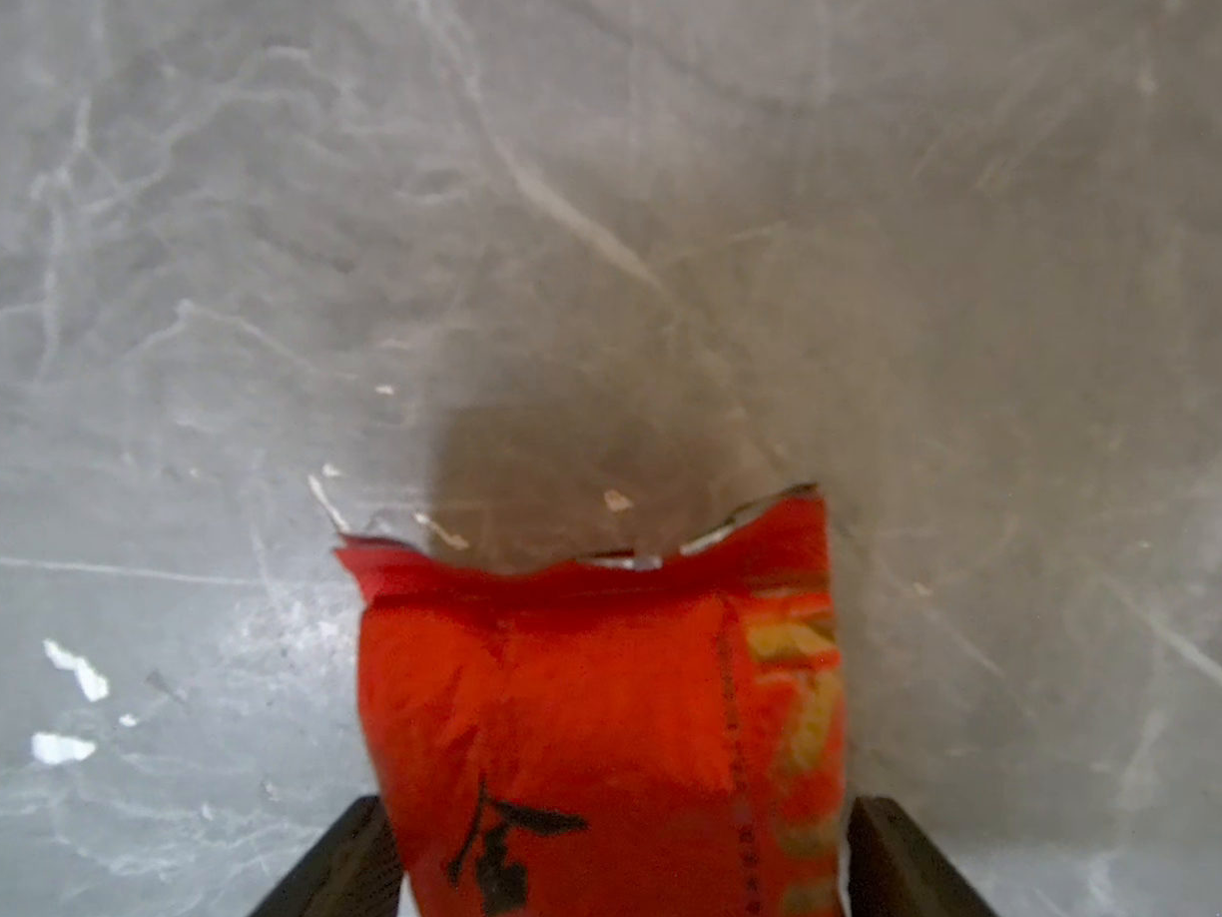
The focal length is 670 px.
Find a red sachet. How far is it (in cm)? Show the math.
Position in the image: (602, 714)
Endpoints: (389, 816), (841, 764)
Apparent size = sqrt((841 - 389)^2 + (816 - 764)^2) = 455 px
Physical size ≈ 5.1 cm
Distance from the camera = focal length * physical size / apparent size = 670 * 5.1 / 455 = 7.5 cm
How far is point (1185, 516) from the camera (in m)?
0.094
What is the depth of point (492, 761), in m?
0.074
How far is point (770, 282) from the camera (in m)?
0.087
